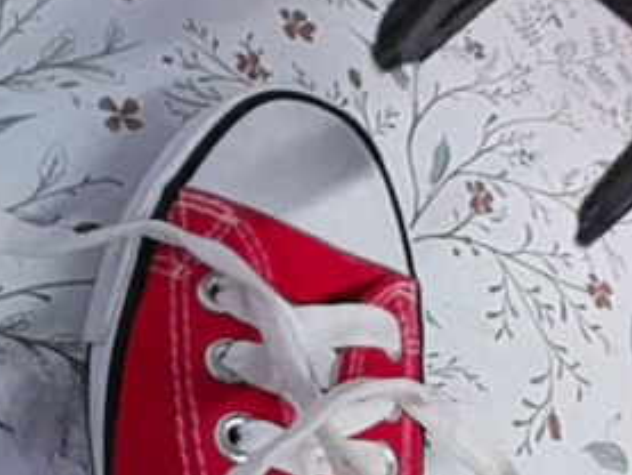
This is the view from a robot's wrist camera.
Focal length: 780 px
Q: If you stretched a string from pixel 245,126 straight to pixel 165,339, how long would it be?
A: Around 2.4 inches
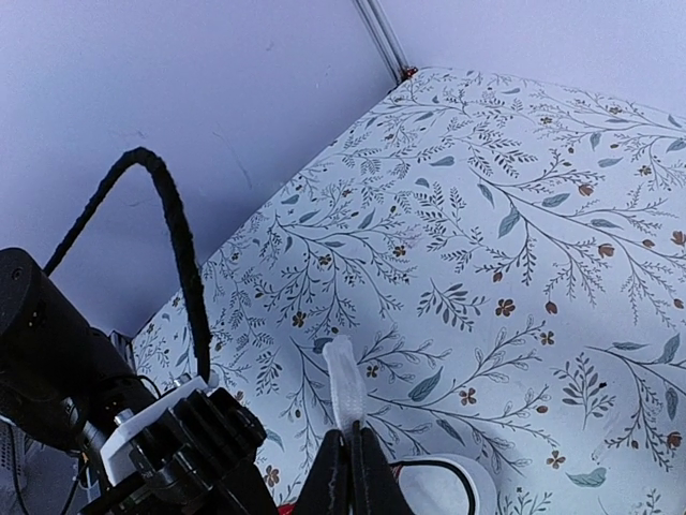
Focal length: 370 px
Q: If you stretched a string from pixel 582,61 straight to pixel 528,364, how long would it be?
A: Around 15.0 inches
